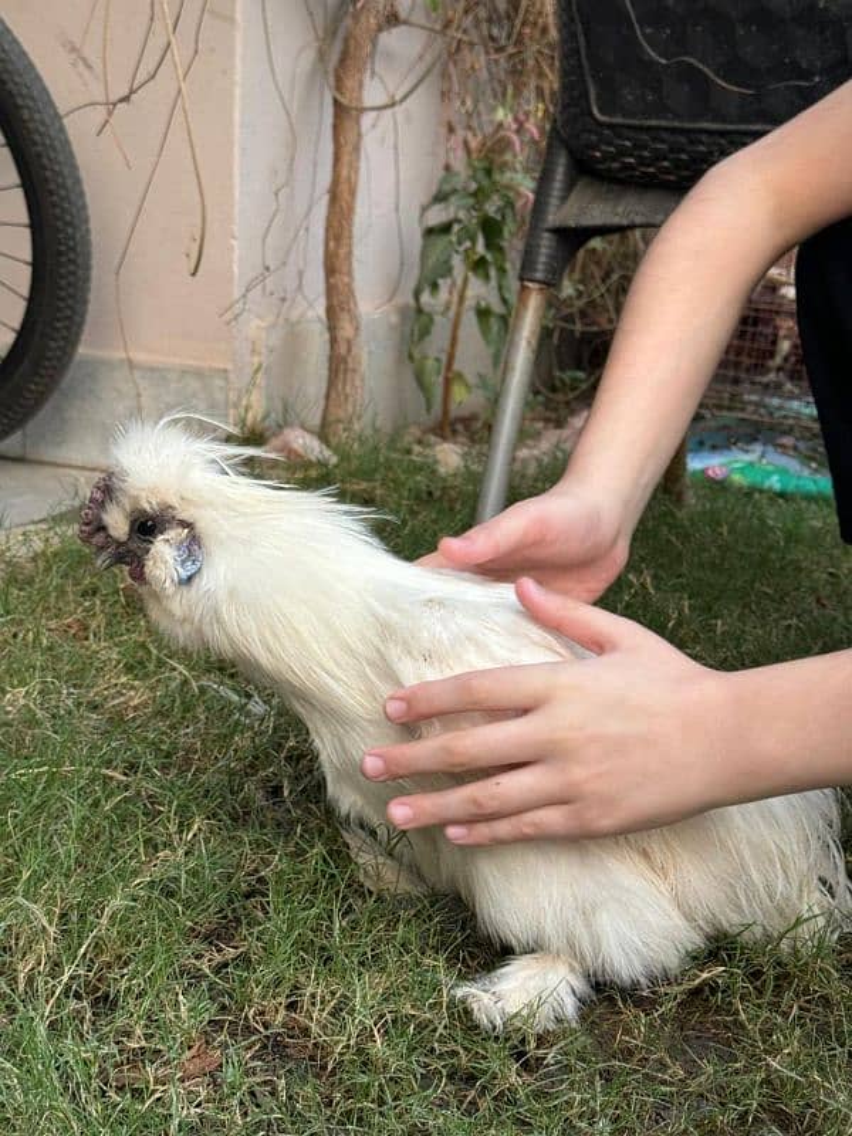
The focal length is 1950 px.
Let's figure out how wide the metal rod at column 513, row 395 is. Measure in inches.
0.8in
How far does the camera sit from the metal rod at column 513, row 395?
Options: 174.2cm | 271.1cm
174.2cm
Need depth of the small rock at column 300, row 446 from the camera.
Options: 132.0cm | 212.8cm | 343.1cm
212.8cm
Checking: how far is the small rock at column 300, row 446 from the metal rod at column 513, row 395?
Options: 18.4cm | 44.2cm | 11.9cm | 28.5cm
44.2cm
